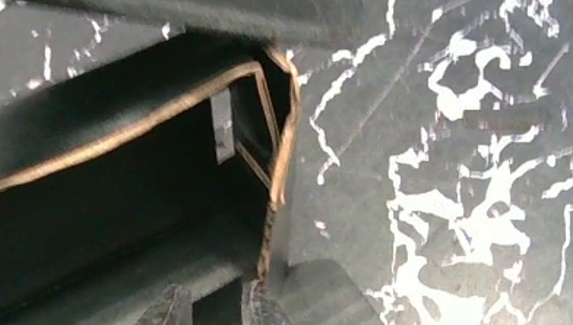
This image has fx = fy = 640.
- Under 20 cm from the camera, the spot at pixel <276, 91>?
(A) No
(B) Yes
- (B) Yes
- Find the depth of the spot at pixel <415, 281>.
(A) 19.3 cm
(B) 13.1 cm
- (A) 19.3 cm
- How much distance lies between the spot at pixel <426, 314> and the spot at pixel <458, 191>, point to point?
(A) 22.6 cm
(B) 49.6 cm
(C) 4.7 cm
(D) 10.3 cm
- (C) 4.7 cm
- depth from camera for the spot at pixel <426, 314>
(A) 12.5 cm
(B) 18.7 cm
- (B) 18.7 cm
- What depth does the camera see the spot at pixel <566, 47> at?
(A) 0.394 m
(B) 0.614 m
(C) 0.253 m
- (C) 0.253 m
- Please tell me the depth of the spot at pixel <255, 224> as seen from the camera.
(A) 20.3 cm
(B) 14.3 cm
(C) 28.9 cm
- (A) 20.3 cm
